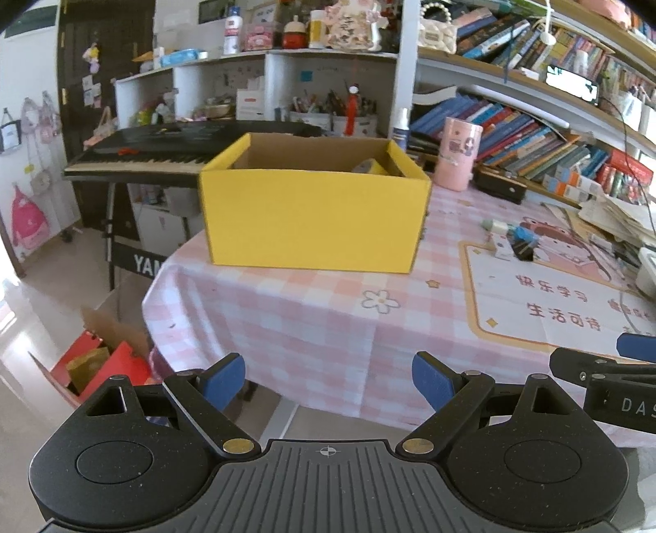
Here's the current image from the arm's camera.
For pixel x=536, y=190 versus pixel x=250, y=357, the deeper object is pixel x=536, y=190.
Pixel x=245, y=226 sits 314 mm from the camera.
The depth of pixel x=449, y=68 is 651 mm.
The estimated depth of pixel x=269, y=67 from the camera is 740 mm.
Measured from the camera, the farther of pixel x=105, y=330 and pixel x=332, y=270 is pixel x=105, y=330.
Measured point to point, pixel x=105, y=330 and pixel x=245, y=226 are 844 mm apart.
